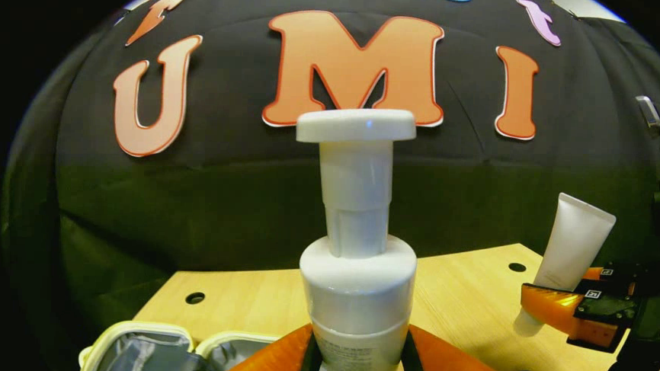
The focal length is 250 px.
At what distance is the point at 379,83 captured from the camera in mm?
479

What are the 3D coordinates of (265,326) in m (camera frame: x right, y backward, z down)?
(-0.146, -0.412, 0.319)

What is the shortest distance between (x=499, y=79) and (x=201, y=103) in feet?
2.370

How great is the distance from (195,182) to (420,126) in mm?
540

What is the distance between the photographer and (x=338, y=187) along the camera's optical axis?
0.080 meters

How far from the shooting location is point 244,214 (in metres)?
0.559

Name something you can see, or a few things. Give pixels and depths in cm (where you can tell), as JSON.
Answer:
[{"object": "small yellow-green suitcase", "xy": [139, 331]}, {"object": "white pump bottle", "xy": [357, 282], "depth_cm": 7.6}]

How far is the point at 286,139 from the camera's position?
0.510 m

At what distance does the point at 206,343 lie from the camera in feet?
0.869

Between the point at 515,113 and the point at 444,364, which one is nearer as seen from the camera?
the point at 444,364

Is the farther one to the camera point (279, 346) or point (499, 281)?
point (499, 281)

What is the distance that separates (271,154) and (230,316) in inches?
16.38

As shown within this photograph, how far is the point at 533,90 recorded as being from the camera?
475 millimetres

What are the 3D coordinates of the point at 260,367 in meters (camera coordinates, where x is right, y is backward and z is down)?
(-0.035, -0.076, 0.087)

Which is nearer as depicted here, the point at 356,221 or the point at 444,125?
the point at 356,221

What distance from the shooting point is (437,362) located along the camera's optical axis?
7.3 cm

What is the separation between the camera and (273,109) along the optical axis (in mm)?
483
